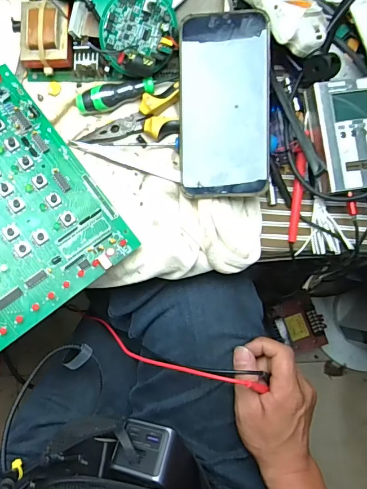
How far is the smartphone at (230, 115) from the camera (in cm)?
34.5
